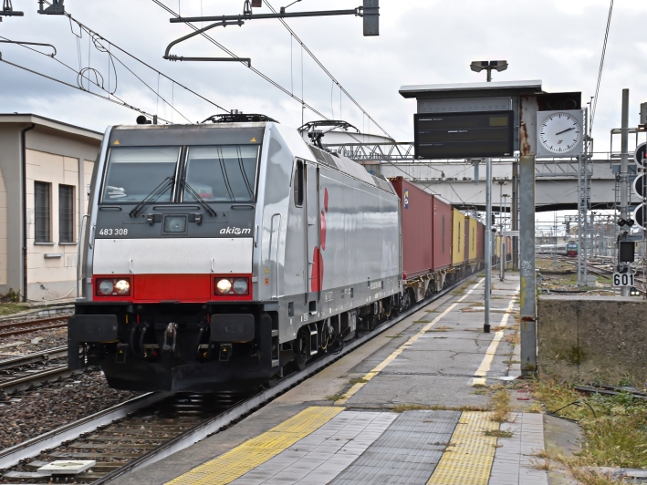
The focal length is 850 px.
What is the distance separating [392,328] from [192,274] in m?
9.56

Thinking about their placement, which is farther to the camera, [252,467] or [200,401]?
[200,401]

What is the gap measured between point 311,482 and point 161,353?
3566mm

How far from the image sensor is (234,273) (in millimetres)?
8966

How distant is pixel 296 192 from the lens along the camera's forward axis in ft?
32.8

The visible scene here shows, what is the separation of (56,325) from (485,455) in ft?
45.6

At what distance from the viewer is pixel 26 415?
29.8 feet

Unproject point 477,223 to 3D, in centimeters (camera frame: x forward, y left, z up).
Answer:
(5001, -906, 110)

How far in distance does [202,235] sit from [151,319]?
106 cm

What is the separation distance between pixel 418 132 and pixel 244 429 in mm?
5350

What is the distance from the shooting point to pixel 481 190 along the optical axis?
173 ft

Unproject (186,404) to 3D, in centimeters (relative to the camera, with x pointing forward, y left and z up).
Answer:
(978, 158, -187)

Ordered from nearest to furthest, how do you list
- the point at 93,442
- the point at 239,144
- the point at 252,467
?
the point at 252,467 < the point at 93,442 < the point at 239,144

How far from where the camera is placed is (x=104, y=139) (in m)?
9.76

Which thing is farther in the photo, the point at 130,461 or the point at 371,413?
the point at 371,413

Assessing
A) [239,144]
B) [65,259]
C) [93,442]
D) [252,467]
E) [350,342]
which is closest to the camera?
[252,467]

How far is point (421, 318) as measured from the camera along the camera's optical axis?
20.2 metres

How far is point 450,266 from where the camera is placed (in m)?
32.9

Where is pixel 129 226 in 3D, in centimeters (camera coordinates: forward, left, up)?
(927, 213, 17)

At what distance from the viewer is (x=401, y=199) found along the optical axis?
20.4 m

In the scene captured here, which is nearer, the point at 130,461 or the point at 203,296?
the point at 130,461

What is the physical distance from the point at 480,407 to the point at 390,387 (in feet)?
5.05

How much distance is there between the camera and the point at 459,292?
3140 cm
